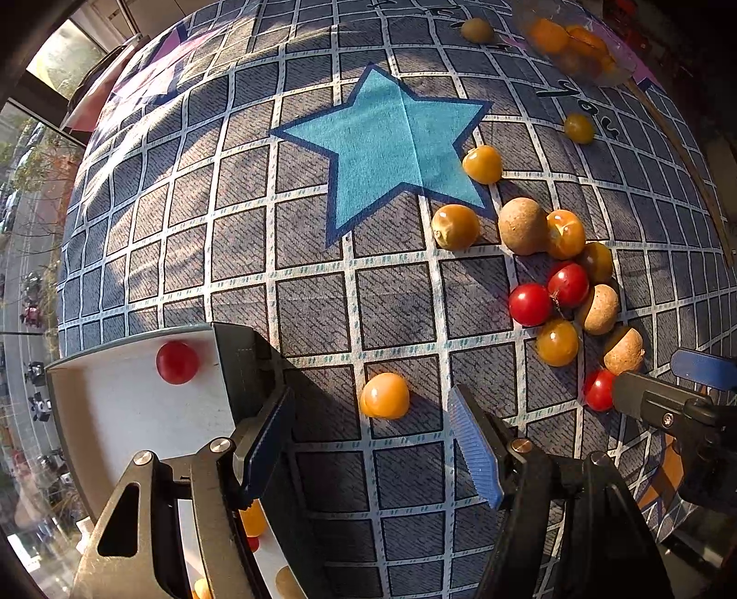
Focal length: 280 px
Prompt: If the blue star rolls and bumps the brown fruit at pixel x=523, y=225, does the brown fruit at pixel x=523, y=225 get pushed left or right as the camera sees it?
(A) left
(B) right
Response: (B)

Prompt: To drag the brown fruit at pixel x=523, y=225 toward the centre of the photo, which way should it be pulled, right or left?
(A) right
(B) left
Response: (B)

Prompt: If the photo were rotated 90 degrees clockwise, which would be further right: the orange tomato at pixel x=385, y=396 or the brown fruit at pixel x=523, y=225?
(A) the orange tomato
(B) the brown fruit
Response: (B)

